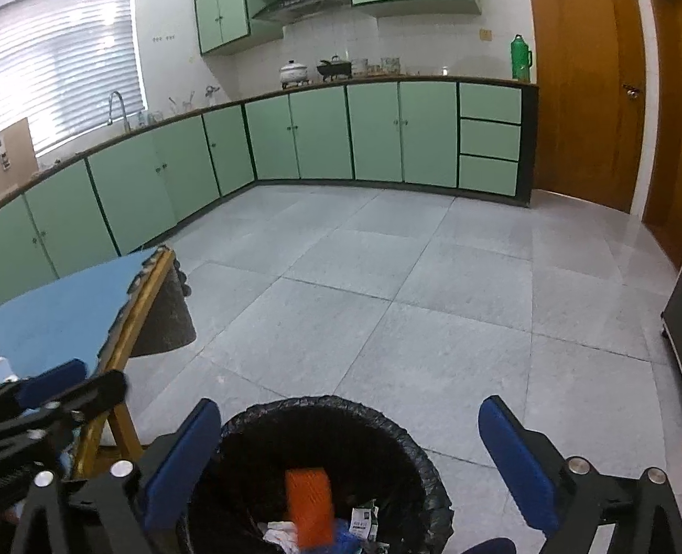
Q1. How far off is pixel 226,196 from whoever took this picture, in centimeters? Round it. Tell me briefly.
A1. In this image, the depth of pixel 226,196 is roughly 250 centimeters.

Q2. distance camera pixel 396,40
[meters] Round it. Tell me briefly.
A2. From the lens, pixel 396,40 is about 1.97 meters away.

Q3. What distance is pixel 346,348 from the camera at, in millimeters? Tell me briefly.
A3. Pixel 346,348 sits 941 millimeters from the camera.

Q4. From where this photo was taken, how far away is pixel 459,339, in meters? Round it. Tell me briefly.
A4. Measured from the camera, pixel 459,339 is 0.92 meters away.

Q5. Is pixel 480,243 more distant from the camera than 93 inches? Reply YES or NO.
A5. NO

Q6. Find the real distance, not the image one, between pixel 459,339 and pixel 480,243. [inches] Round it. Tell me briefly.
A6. The estimated distance from pixel 480,243 to pixel 459,339 is 26 inches.

